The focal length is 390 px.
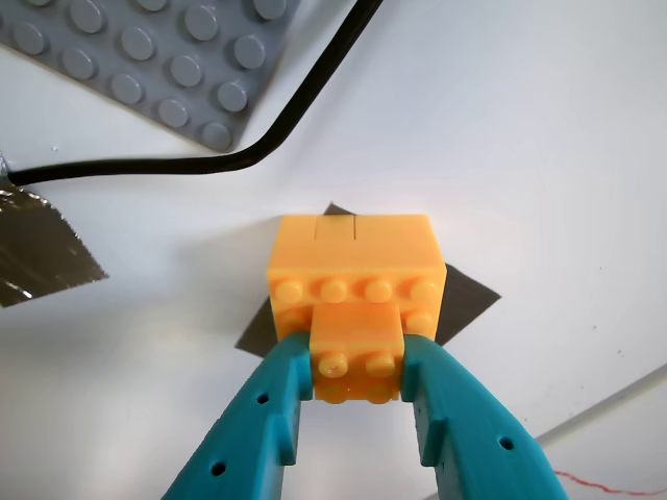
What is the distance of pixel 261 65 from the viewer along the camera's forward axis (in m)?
0.062

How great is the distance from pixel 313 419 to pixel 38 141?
4.04 inches

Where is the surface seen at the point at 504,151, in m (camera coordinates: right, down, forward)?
(0.035, -0.023, 0.075)

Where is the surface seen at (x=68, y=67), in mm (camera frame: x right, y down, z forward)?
(-39, -32, 61)

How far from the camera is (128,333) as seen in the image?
0.340 ft

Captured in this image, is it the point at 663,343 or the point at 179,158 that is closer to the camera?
the point at 179,158

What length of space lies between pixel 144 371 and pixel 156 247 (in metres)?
0.045

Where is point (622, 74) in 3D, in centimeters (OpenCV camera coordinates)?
(5.2, -3.5, 6.8)

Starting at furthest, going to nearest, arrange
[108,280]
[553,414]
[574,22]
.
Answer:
[553,414] → [108,280] → [574,22]

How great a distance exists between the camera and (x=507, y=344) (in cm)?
10.6

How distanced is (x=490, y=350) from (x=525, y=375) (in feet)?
0.054

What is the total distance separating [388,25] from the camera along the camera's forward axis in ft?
0.206

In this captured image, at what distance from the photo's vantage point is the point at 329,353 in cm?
6.6

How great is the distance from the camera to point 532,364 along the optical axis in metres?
0.111

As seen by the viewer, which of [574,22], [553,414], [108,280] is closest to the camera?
[574,22]

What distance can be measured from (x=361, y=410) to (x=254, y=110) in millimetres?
95

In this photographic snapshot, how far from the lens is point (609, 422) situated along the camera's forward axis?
12.8 centimetres

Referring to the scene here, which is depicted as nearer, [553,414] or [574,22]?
[574,22]

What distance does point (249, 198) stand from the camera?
0.263 ft

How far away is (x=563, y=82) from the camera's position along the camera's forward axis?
68 mm

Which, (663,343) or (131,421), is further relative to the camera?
(131,421)

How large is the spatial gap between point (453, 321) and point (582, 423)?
0.223ft

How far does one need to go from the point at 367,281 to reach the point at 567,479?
0.142m
